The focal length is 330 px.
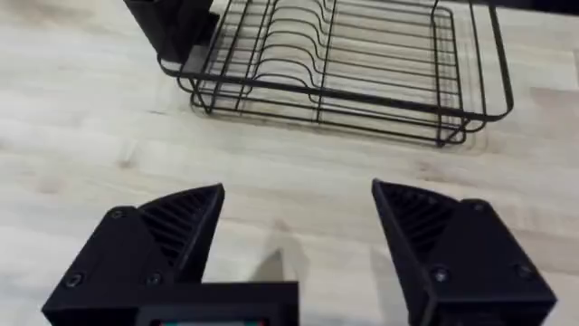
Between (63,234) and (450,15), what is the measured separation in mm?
651

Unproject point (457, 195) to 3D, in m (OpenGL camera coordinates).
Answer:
(0.202, -0.045, -0.408)

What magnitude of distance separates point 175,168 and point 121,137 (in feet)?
0.300

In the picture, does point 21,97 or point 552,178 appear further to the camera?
point 21,97

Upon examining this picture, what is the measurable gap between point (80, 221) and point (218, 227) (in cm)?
16.1

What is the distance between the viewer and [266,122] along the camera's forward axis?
1.489ft

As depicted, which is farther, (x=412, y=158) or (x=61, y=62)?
(x=61, y=62)

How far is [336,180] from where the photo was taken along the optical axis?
1.361 feet

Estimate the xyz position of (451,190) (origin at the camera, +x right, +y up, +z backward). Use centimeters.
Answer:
(19.7, -4.0, -41.1)

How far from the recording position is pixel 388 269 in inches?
14.41

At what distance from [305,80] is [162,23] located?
0.204m

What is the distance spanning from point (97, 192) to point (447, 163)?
1.446ft

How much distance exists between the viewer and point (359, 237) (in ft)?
1.254

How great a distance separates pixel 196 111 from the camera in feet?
1.513

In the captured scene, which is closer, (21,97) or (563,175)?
(563,175)

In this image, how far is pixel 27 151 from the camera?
42.7 centimetres

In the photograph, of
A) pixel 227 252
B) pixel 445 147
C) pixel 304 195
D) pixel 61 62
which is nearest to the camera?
pixel 227 252

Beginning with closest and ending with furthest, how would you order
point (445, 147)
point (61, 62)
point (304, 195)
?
point (304, 195)
point (445, 147)
point (61, 62)

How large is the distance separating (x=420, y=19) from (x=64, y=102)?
566 millimetres

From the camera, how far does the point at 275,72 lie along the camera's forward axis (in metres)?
0.498

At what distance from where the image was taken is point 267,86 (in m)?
0.367

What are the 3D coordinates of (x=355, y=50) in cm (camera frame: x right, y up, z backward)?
(9.7, 17.1, -52.3)

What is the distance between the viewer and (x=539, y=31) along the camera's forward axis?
55.2cm
